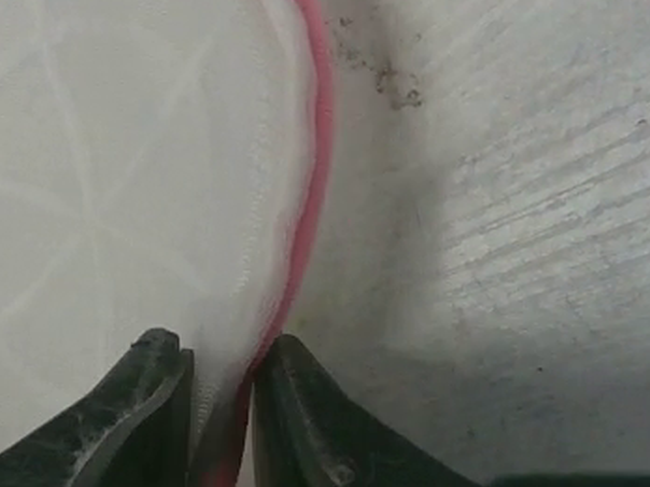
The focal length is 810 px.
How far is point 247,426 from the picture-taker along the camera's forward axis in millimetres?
154

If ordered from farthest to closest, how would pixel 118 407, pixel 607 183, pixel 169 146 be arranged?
pixel 169 146, pixel 607 183, pixel 118 407

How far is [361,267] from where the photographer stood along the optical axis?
14.8 centimetres

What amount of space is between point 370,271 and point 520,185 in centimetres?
3.1

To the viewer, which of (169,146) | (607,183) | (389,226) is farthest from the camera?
(169,146)

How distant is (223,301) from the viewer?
0.16 metres

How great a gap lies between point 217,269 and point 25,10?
83 millimetres

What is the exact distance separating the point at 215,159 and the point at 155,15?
34mm

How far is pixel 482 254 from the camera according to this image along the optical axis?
13.5cm

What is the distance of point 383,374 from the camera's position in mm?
147

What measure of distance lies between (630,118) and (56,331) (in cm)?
13.1

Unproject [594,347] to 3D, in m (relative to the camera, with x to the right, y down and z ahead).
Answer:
(0.040, 0.016, 0.126)

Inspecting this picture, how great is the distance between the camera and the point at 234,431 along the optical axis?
150mm

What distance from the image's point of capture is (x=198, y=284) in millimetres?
163

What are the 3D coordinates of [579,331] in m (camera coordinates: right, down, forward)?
(0.038, 0.013, 0.127)

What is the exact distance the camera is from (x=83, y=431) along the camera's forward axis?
0.296 ft

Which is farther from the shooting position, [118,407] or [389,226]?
[389,226]

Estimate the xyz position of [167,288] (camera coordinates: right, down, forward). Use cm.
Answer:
(-3.3, 0.9, 16.8)

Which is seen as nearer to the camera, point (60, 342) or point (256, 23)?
point (256, 23)

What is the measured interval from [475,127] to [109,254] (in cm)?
8.6

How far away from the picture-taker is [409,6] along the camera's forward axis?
0.14 m

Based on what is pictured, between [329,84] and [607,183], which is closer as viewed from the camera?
[607,183]

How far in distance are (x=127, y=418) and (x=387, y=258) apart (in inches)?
2.50
